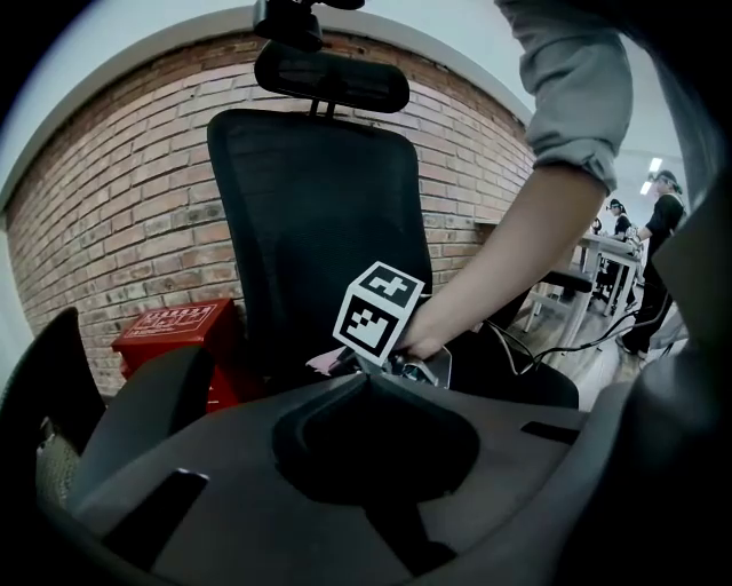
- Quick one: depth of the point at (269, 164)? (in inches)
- Around 10.7 inches
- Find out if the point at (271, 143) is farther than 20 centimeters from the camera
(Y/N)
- Y
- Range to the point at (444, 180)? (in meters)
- Around 0.582 meters
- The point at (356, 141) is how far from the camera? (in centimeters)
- Around 36.4 centimeters
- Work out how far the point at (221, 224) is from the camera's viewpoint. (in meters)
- Around 0.389 meters
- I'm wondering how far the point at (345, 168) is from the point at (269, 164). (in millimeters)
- Around 171 millimeters
